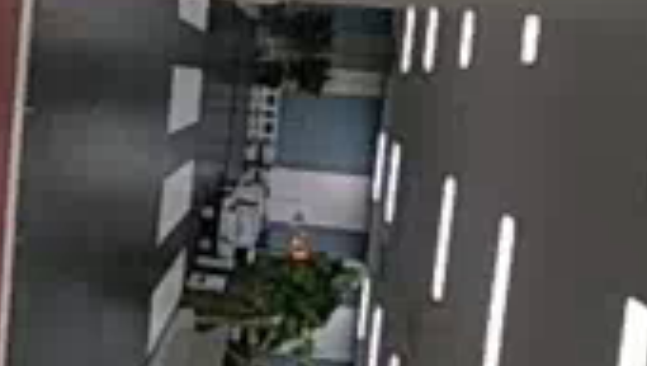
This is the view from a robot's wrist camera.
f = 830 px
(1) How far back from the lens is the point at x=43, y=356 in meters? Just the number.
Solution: 3.81
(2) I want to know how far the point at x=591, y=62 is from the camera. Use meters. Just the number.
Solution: 5.27
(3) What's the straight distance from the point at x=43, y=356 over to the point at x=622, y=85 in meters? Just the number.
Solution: 3.33
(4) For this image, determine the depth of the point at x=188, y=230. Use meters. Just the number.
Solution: 8.67
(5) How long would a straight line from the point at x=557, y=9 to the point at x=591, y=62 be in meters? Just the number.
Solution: 2.87
